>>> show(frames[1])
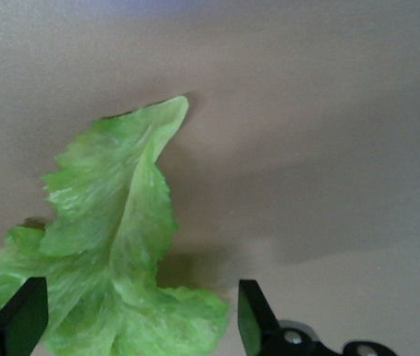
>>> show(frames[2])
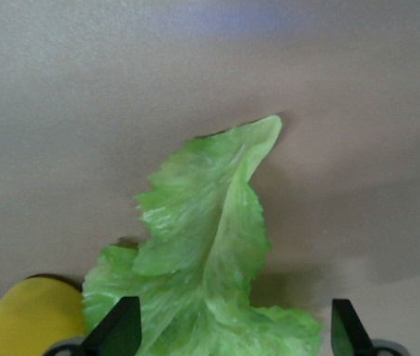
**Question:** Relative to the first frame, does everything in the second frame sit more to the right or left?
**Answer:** right

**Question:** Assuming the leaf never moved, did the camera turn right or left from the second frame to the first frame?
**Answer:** right

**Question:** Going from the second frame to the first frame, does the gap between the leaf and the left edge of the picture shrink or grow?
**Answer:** shrink

